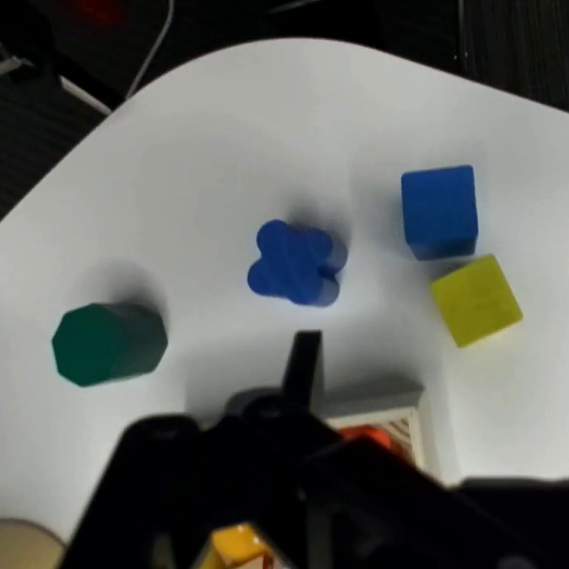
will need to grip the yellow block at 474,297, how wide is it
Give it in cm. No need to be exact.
About 3 centimeters, judging by the image.
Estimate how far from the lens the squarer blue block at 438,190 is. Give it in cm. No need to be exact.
Its depth is about 24 centimeters.
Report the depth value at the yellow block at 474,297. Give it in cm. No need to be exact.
Roughly 23 centimeters from the viewpoint.
